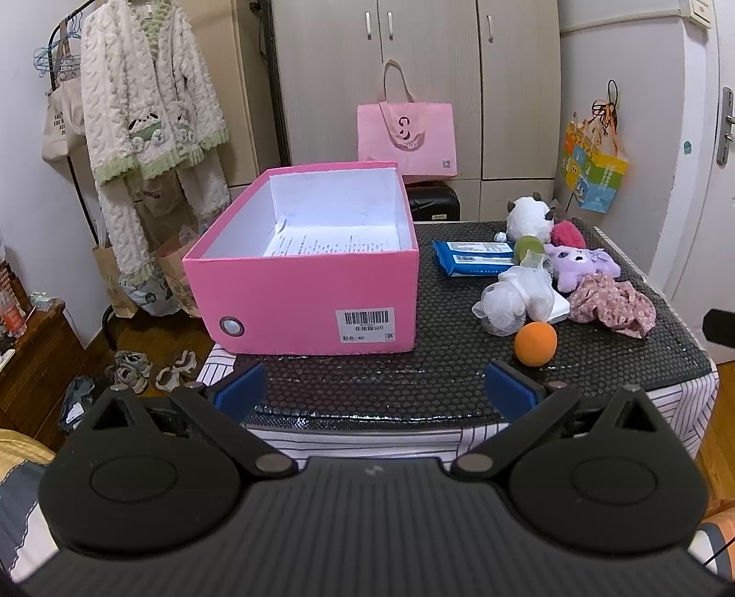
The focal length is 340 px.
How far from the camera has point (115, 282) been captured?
1.157m

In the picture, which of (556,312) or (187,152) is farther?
(187,152)

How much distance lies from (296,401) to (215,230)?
0.193 metres

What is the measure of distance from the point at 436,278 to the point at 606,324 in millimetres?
214

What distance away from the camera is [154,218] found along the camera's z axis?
4.147ft

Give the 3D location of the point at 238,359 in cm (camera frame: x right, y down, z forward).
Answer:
(-13.4, 7.6, 32.0)

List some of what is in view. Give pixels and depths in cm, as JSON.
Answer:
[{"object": "fluffy robe", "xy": [152, 115], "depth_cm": 76.1}, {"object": "black mat", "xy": [391, 386], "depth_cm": 28.5}, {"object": "orange sponge", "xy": [535, 343], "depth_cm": 27.5}, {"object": "open pink box", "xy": [317, 294], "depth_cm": 27.9}, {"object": "pink tote bag", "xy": [407, 138], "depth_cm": 101.9}]

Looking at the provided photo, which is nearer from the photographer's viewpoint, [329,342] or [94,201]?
[329,342]

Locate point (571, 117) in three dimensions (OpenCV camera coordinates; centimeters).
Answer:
(76.2, -63.4, 103.0)

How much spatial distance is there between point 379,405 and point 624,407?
218 mm

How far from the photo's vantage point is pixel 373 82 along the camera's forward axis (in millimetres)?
1012

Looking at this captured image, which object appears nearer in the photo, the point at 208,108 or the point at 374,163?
the point at 374,163

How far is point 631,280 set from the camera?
0.377m

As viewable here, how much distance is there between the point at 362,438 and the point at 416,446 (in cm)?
4.2

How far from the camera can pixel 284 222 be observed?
0.542 m

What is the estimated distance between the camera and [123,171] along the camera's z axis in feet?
2.292

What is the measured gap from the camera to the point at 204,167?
1135 millimetres

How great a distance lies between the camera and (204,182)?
3.813 ft
